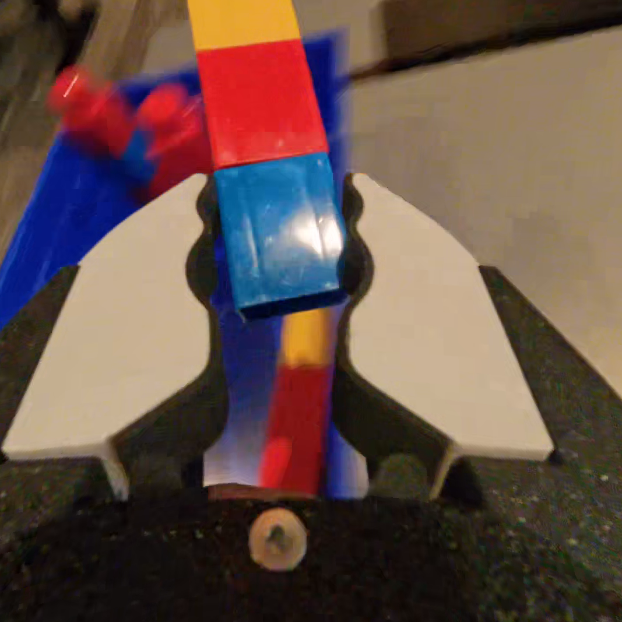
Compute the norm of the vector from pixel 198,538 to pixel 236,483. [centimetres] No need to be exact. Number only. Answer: 26
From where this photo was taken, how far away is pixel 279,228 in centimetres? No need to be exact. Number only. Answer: 12
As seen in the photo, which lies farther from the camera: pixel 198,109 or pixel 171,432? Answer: pixel 198,109
